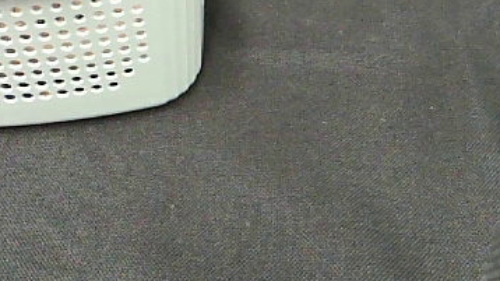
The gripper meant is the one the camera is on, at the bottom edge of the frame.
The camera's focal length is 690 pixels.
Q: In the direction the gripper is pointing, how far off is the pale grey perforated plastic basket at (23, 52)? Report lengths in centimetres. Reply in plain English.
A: Moving straight along its axis, the tool tip reaches the level of the pale grey perforated plastic basket at (23, 52) after 26.5 centimetres.
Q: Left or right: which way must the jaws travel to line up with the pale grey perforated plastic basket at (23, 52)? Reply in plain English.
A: To line up with the pale grey perforated plastic basket at (23, 52), the gripper must shift left.
